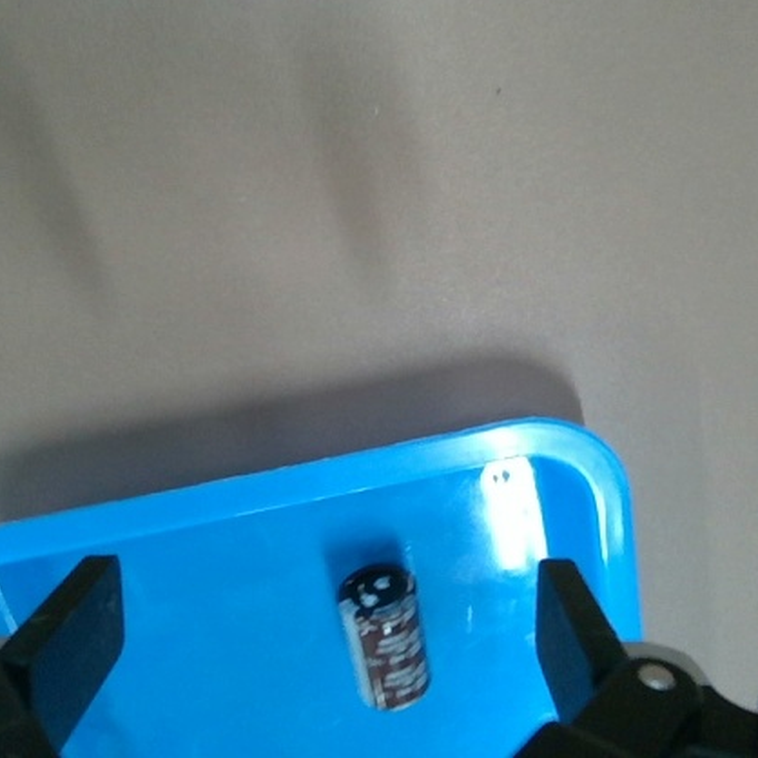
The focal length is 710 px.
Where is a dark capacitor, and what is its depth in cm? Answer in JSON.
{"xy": [385, 631], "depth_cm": 25.3}
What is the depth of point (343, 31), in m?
0.218
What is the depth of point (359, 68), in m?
0.222
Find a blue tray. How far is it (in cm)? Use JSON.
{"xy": [207, 550], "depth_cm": 27.2}
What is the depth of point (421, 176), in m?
0.234
